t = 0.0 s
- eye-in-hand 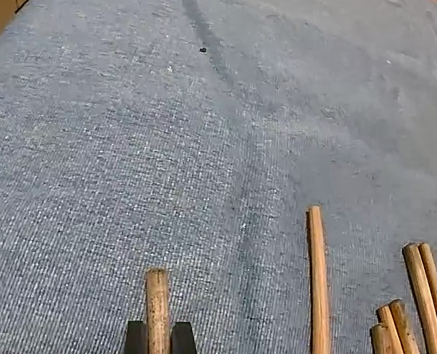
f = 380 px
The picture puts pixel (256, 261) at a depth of 14.2 cm.
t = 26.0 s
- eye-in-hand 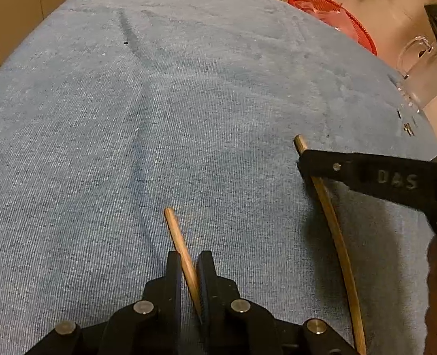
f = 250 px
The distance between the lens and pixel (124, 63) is 17.4 cm.
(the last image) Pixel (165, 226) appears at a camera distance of 12.9 cm.
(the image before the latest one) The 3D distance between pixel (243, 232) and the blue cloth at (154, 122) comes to 6.1 cm.
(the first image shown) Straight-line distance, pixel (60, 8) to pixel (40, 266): 15.3 cm.
